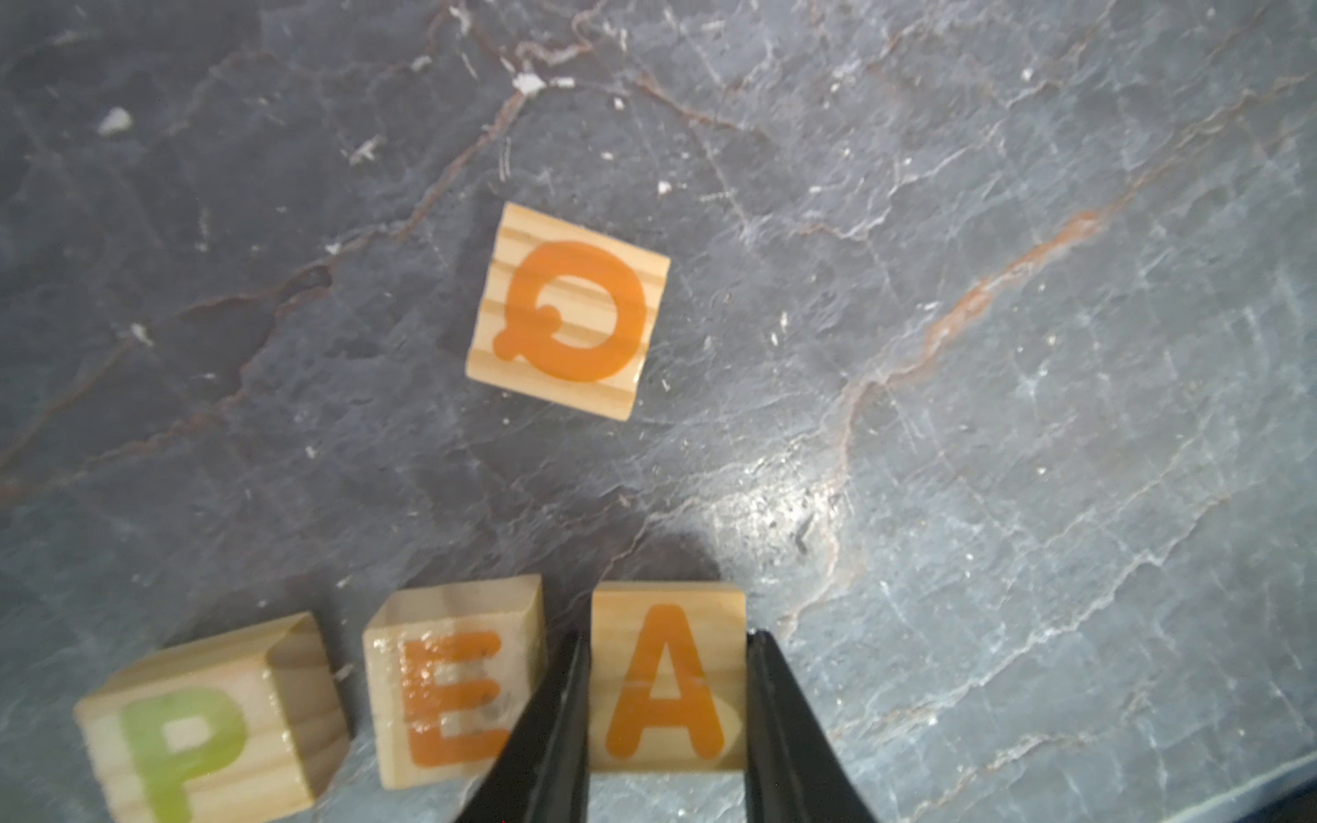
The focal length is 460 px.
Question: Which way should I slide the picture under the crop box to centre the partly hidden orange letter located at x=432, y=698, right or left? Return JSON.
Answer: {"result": "right"}

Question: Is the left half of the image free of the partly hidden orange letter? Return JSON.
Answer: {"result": "no"}

